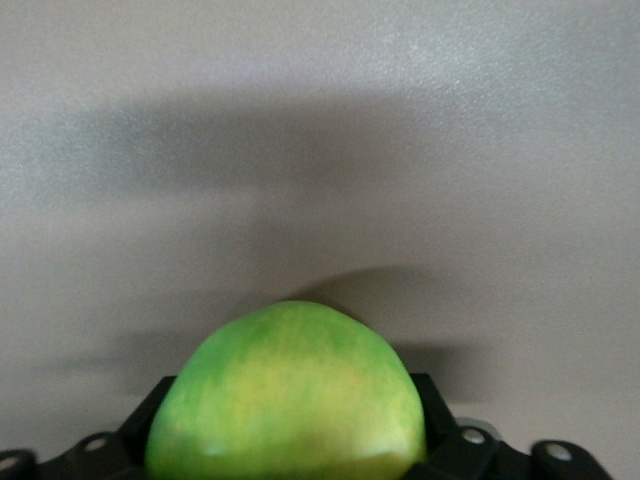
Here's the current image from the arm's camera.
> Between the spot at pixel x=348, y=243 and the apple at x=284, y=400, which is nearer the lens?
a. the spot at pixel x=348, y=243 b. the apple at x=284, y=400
b.
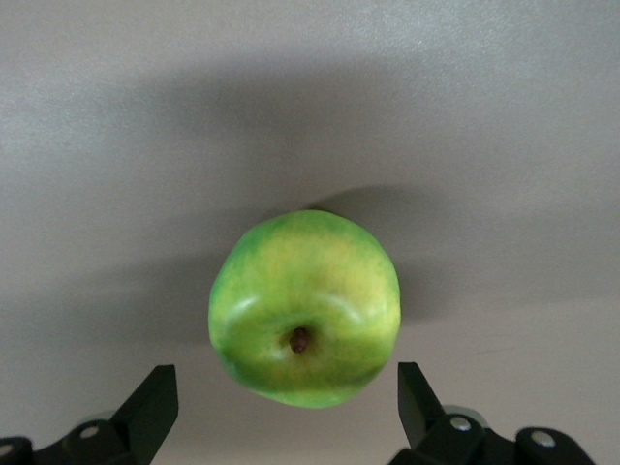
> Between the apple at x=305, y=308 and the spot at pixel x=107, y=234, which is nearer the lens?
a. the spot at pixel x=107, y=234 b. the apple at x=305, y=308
b.
